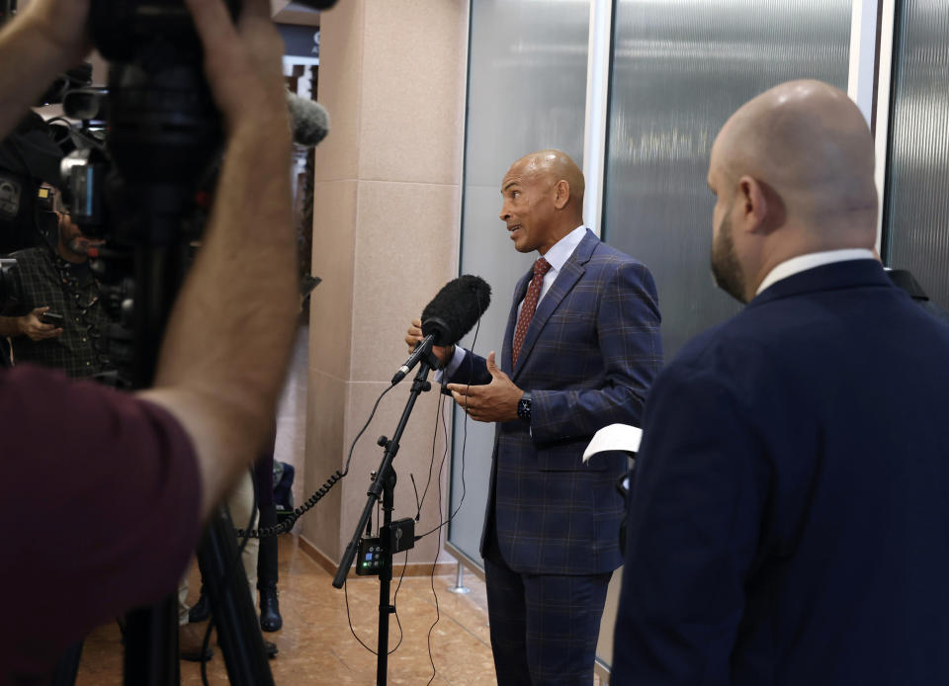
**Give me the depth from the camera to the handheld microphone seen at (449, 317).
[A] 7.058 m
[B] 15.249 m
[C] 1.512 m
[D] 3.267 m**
[D] 3.267 m

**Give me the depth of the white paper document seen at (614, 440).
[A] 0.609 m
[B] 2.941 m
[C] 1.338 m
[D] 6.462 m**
[B] 2.941 m

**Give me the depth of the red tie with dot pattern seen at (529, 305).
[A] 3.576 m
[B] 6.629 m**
[A] 3.576 m

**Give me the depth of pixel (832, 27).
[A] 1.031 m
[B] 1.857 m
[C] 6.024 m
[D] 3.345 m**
[D] 3.345 m

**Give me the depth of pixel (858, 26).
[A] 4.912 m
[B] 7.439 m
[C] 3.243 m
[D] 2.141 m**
[C] 3.243 m

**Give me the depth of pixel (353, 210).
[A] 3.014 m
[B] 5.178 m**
[B] 5.178 m

